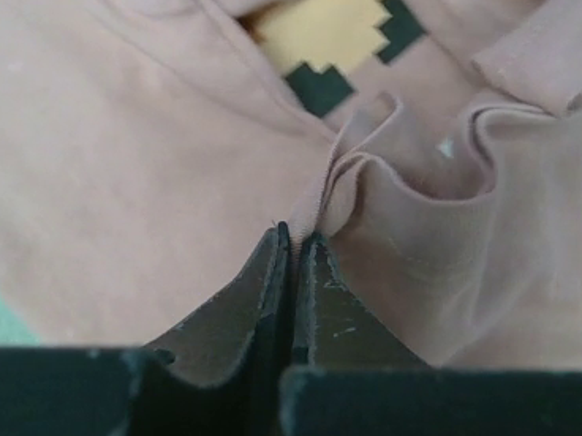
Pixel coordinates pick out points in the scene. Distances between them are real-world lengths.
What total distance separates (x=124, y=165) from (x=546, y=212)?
14.1 cm

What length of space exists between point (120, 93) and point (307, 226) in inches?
4.06

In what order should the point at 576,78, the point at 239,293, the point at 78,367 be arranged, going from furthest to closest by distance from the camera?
1. the point at 576,78
2. the point at 239,293
3. the point at 78,367

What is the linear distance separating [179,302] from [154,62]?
0.083 meters

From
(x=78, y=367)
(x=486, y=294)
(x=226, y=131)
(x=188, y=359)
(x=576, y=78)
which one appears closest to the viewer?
(x=78, y=367)

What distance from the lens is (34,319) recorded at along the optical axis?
216mm

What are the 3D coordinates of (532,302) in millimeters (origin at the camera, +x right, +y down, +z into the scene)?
(78, 27, 198)

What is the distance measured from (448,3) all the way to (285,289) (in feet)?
0.469

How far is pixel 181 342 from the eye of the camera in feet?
0.275

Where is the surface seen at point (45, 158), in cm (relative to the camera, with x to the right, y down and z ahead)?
(-8.4, -2.1, 21.5)

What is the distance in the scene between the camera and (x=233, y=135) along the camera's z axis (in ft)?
0.701

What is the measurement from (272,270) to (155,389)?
0.075m

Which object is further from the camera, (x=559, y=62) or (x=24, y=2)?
(x=24, y=2)

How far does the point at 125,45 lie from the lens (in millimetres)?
215

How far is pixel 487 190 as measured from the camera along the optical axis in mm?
167

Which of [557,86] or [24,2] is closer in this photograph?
[557,86]

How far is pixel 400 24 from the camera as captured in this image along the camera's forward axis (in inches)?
8.52

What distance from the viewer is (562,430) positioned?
3.2 cm

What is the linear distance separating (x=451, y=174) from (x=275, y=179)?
0.065m

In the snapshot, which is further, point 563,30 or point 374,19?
point 374,19

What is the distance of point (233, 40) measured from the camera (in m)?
0.201

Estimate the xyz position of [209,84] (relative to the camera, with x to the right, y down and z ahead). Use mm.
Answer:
(-28, -46, 210)

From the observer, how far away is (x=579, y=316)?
0.201 m
